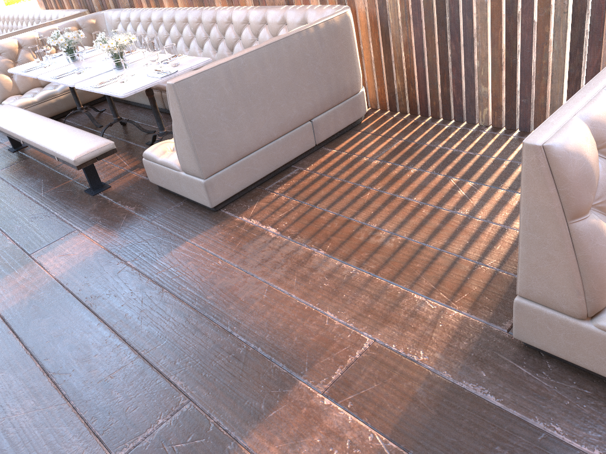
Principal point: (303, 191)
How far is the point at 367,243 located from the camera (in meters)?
2.70

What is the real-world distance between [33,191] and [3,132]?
857 millimetres

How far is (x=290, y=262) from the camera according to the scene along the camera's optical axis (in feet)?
8.79

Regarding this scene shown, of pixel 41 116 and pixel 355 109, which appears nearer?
pixel 355 109

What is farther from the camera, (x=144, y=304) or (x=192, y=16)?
(x=192, y=16)

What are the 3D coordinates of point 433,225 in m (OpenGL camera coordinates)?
(0.68, -0.18, -2.73)

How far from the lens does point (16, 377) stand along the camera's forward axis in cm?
231

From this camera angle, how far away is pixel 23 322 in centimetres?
265

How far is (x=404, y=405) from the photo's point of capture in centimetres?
183

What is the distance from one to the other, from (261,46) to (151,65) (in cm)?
134

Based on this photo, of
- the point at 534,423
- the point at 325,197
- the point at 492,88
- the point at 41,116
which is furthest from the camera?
the point at 41,116

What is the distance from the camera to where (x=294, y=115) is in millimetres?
3528

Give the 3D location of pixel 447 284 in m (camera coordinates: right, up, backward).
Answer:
(0.64, -0.41, -2.33)

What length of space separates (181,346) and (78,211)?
70.4 inches

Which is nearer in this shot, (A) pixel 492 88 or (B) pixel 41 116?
(A) pixel 492 88

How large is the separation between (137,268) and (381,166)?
1619 millimetres

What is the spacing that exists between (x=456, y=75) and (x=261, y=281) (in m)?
2.05

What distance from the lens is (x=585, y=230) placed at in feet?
5.12

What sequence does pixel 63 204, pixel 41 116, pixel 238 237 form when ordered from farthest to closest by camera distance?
pixel 41 116 → pixel 63 204 → pixel 238 237

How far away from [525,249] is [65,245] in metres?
2.71

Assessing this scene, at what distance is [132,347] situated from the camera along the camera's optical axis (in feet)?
7.73

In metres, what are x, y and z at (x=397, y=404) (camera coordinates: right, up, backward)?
(0.33, -0.75, -1.84)

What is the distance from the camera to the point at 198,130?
3.03m
